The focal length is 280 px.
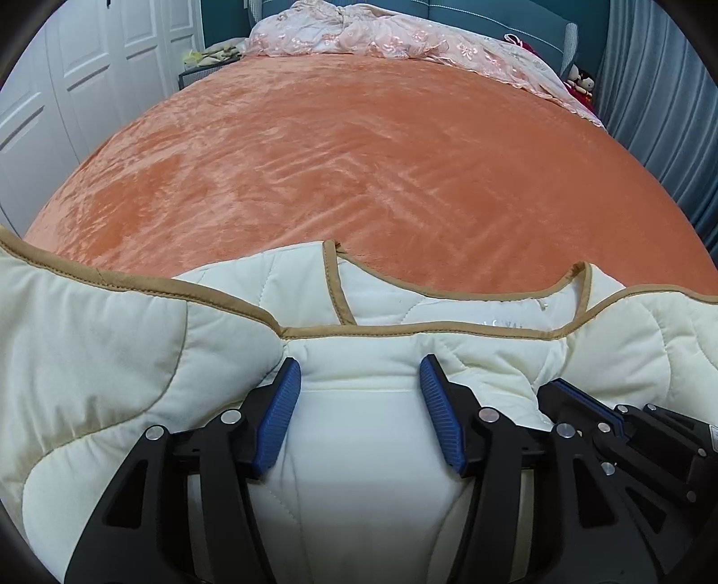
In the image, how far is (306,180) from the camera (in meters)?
0.21

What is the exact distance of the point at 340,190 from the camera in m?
0.20

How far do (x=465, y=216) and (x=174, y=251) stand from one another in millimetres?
214

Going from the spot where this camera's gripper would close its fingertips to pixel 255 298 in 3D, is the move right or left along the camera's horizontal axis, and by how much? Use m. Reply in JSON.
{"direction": "left", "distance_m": 0.050}

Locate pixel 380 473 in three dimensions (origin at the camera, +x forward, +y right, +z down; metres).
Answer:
(0.074, 0.007, 0.058)

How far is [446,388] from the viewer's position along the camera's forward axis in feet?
0.30

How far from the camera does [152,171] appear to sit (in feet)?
0.74

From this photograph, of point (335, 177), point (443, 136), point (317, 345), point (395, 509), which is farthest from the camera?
point (443, 136)

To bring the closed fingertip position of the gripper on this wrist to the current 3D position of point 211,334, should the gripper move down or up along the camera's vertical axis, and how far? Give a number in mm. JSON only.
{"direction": "up", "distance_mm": 20}

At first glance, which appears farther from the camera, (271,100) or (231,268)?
(271,100)

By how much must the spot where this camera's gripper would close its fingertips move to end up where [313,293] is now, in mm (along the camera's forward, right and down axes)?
(6, -22, -34)

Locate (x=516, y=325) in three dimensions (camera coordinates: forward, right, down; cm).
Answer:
(13.4, 8.8, 1.8)

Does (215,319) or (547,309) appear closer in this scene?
(215,319)

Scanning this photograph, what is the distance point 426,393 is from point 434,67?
104.0cm

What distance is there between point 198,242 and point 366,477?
0.17 metres

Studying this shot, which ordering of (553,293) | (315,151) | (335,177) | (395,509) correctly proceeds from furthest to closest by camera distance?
(315,151) > (335,177) > (553,293) > (395,509)

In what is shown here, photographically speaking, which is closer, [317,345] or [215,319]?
[215,319]

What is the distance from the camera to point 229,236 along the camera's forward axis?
0.17 meters

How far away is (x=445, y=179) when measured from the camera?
223mm

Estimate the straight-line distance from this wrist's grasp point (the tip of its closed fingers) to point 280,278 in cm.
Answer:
5.8

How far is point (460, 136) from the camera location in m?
0.29

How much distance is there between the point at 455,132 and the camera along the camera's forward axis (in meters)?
0.30

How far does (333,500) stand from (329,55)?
1.17m

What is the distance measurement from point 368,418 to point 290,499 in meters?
0.04

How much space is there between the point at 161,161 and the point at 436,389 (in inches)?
13.83

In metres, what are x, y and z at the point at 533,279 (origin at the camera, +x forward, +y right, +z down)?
(0.162, 0.120, -0.009)

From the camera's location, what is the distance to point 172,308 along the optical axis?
0.08 meters
